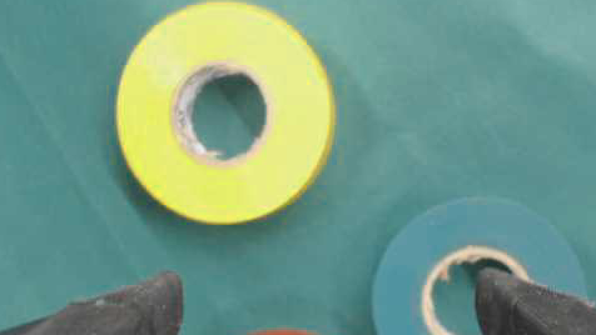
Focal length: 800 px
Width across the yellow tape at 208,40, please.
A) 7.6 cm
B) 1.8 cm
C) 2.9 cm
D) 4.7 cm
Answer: A
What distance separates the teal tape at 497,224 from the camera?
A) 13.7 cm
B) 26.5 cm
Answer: B
